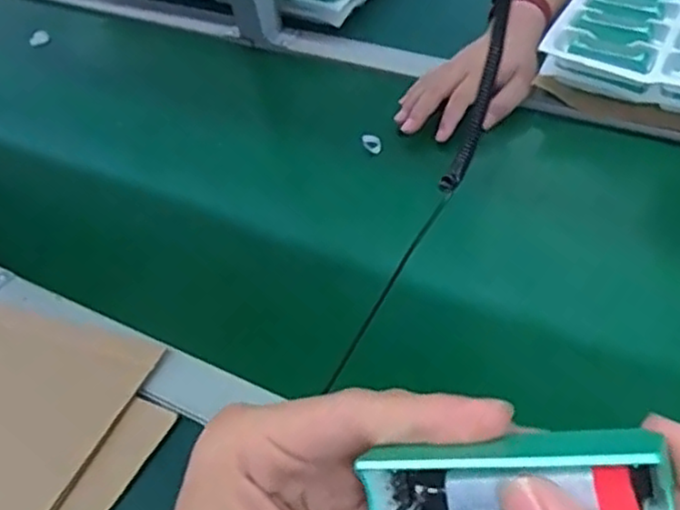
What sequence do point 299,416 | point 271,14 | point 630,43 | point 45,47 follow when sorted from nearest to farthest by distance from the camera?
point 299,416 < point 630,43 < point 271,14 < point 45,47

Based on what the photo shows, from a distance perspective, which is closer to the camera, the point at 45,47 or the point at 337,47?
the point at 337,47

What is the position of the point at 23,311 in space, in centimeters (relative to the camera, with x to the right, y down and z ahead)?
(-27.4, 4.8, 67.0)

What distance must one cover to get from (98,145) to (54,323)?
630 mm

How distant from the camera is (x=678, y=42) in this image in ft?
2.165

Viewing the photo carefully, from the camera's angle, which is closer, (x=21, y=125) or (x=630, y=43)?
(x=630, y=43)

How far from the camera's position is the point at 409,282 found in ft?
2.887

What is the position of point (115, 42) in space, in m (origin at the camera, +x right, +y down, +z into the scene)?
(-0.326, -0.316, 1.087)

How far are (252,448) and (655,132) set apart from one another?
0.616m

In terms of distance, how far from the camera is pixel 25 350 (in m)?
0.688

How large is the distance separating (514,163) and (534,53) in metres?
0.152

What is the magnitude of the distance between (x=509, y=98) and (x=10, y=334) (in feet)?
1.672

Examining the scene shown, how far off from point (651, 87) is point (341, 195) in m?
0.346

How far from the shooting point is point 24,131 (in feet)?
3.825

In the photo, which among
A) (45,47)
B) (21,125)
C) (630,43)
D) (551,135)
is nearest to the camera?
(630,43)

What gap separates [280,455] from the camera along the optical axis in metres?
0.210

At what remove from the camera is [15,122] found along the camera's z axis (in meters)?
1.143

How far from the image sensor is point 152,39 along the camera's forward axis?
1118mm

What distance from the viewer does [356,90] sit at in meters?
0.809

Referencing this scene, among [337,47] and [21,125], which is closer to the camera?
[337,47]

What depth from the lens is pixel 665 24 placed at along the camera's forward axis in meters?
0.689

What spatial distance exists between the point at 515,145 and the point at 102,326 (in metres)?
0.470

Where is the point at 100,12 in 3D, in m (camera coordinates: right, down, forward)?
(-0.321, -0.332, 1.002)
